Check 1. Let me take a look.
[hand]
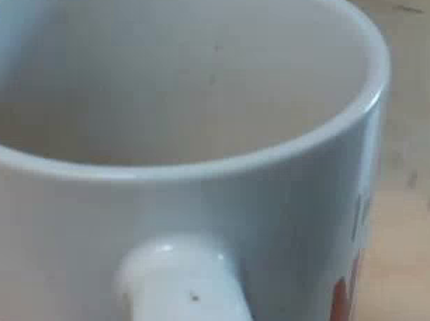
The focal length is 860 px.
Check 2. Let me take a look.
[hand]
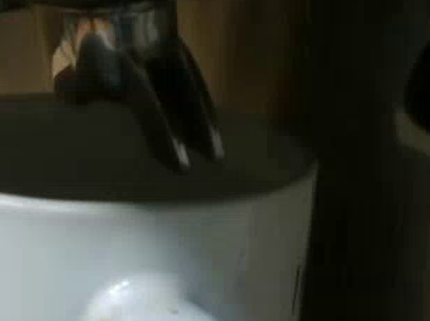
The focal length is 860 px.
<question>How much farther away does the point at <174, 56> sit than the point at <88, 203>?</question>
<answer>approx. 22 mm</answer>
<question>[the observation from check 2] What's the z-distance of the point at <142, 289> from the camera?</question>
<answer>approx. 125 mm</answer>
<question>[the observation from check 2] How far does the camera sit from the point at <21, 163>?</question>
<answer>approx. 148 mm</answer>
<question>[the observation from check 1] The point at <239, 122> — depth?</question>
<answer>approx. 194 mm</answer>
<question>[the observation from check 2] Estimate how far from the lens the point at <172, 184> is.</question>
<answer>approx. 140 mm</answer>
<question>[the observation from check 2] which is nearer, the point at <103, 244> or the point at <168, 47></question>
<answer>the point at <103, 244></answer>
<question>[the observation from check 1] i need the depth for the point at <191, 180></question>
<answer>approx. 125 mm</answer>
